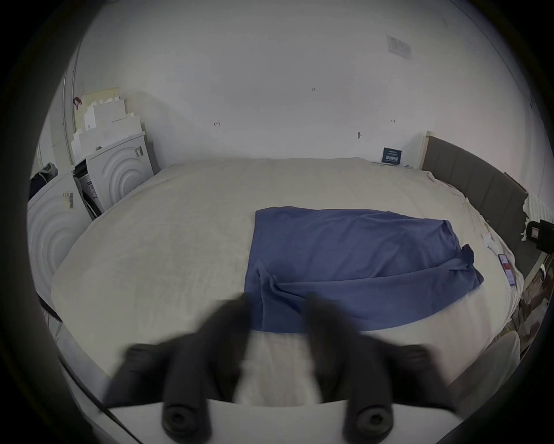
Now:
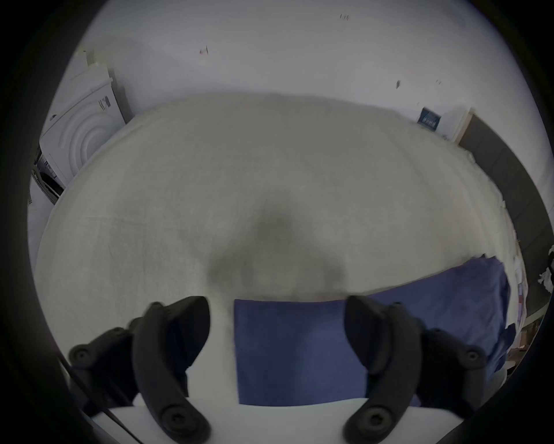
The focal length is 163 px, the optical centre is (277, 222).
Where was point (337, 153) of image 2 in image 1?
[298, 194]
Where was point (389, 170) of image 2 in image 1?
[331, 198]
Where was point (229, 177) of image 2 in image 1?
[241, 207]
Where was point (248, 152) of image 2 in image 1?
[250, 196]
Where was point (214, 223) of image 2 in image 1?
[235, 224]
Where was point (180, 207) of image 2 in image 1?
[217, 219]
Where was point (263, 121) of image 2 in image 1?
[258, 180]
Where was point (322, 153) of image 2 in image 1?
[290, 195]
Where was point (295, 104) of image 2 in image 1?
[280, 167]
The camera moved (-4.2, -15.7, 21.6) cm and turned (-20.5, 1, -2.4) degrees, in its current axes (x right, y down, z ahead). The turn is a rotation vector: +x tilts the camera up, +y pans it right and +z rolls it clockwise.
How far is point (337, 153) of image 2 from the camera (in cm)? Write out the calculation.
In image 1: (298, 194)
Lens distortion: too large to triangulate
Depth by eye: about 28.8 cm
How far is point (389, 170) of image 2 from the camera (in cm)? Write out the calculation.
In image 1: (331, 198)
Lens distortion: too large to triangulate
Depth by eye: about 27.3 cm
